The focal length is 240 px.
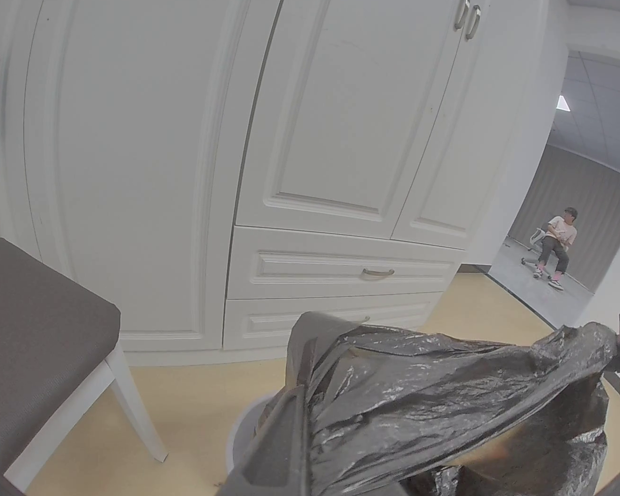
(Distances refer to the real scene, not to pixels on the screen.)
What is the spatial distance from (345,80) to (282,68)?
11.8 cm

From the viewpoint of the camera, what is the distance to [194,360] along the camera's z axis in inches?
24.03

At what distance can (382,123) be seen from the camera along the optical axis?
1.538 feet

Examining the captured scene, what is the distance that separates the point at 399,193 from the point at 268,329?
49.2 cm

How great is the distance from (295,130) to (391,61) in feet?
0.798

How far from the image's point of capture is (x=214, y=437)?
46.0 cm

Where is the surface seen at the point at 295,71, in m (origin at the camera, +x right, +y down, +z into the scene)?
(-0.025, -0.299, 0.367)

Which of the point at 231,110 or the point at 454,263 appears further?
the point at 454,263

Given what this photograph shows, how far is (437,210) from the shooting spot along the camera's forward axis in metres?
0.651

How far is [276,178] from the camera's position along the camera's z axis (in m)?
0.451

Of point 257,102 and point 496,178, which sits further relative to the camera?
point 496,178

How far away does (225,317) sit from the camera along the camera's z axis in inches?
22.42

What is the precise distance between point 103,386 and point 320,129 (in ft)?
1.677

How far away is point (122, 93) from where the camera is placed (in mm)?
286

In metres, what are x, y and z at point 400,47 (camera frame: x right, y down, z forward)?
(0.179, -0.404, 0.395)

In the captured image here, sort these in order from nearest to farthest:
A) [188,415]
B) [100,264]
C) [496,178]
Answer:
[100,264] < [188,415] < [496,178]

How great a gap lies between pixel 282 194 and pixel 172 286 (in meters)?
0.303

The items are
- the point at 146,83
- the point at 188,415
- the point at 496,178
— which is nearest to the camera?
the point at 146,83

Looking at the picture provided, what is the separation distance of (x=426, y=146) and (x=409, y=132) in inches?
2.65

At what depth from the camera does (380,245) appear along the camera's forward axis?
627 millimetres

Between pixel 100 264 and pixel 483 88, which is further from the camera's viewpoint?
pixel 483 88

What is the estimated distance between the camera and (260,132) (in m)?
0.400

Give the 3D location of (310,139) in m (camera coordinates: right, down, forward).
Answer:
(0.001, -0.201, 0.438)
